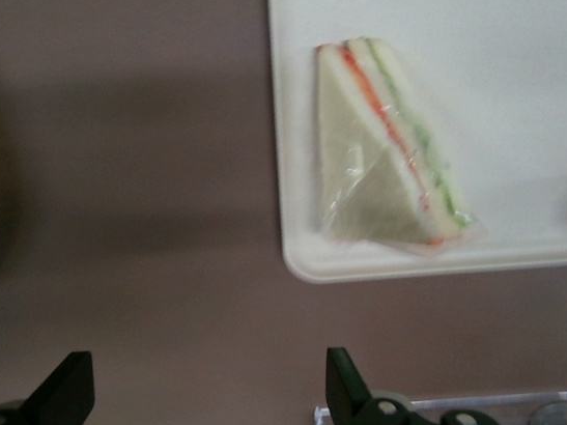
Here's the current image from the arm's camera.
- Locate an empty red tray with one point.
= not in view
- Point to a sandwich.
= (x=383, y=154)
